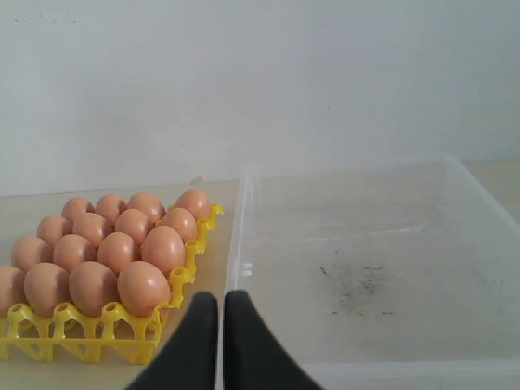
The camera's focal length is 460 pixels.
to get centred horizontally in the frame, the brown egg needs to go right.
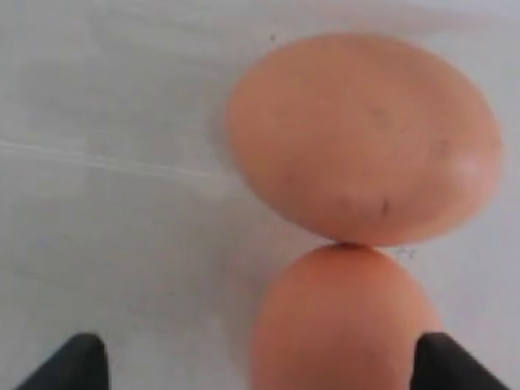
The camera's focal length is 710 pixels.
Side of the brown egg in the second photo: right.
